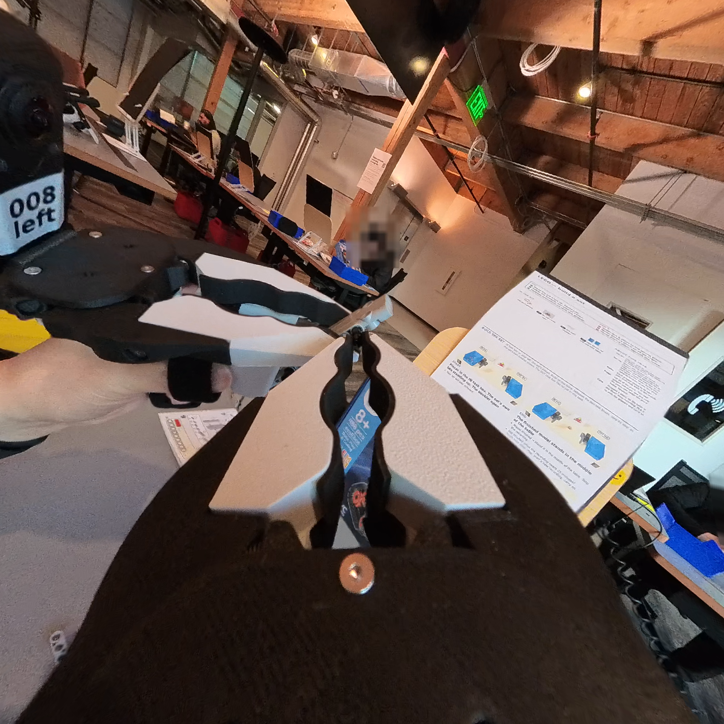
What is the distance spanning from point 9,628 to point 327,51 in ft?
20.247

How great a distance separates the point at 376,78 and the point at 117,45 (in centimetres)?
450.4

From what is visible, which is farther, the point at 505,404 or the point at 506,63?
the point at 506,63

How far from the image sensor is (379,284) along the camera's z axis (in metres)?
3.052

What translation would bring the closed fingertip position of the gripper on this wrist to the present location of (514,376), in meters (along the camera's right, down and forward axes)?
(0.249, 0.036, 0.340)

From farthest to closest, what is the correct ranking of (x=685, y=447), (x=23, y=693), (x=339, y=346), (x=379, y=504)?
(x=685, y=447)
(x=379, y=504)
(x=23, y=693)
(x=339, y=346)

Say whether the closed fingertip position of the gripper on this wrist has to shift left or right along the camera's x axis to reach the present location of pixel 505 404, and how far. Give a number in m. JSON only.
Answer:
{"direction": "right", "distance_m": 0.231}

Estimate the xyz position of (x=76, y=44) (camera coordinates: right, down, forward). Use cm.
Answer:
(-432.0, -480.6, 460.0)

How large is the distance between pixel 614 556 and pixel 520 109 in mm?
4715

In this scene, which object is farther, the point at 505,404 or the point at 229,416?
the point at 229,416

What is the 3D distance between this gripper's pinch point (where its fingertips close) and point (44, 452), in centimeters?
42.3

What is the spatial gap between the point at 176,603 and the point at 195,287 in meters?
0.174

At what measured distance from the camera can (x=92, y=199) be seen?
291.0cm

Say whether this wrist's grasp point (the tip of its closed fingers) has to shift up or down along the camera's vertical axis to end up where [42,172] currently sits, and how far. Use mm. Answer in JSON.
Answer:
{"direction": "up", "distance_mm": 68}

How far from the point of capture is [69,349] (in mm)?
164

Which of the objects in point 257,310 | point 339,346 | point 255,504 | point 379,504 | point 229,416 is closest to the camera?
point 255,504

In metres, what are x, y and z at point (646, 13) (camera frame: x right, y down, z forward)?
(1.999, -2.450, 2.137)

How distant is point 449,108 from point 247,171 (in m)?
3.099

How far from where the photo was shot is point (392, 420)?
0.280 ft

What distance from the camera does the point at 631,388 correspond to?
1.471ft

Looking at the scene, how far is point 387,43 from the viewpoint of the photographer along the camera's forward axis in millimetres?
2576

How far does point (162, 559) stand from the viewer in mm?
56

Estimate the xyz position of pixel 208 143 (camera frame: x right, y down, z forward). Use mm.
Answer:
(-1889, -2697, 3743)

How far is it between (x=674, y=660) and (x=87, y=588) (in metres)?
2.622

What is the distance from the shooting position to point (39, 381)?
6.43 inches

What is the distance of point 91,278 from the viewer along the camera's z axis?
5.51 inches

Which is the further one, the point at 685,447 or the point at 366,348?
the point at 685,447
